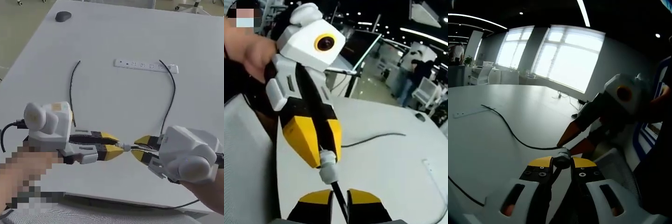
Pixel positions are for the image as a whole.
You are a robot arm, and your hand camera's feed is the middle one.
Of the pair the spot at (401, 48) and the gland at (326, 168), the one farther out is the spot at (401, 48).
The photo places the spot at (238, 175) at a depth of 0.6 ft.
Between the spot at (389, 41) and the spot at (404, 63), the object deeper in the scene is the spot at (389, 41).
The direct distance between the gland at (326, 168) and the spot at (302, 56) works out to 0.4 ft.
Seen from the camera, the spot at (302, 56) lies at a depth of 0.5 ft.
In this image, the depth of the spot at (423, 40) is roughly 12.0 ft.
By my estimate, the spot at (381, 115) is 2.2 ft from the camera.
